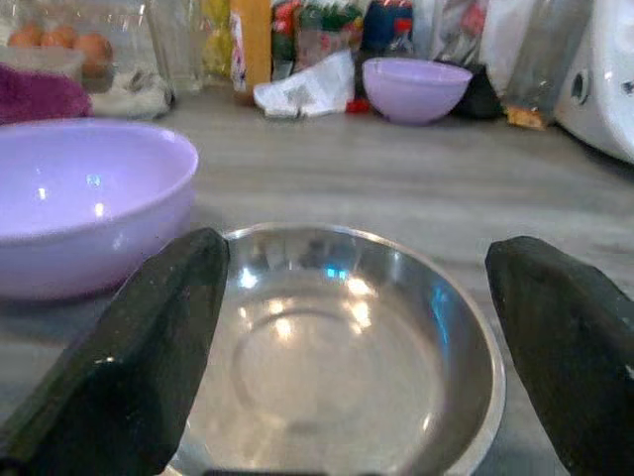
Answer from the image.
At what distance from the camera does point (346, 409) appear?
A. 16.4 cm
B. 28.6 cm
A. 16.4 cm
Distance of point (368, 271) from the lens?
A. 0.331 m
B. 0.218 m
B. 0.218 m
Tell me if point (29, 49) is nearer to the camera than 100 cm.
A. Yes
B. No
A. Yes
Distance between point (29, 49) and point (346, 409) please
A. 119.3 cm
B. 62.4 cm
B. 62.4 cm
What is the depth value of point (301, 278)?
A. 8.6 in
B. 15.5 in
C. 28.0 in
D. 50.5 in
A. 8.6 in
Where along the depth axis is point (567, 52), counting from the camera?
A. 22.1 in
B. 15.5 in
A. 22.1 in
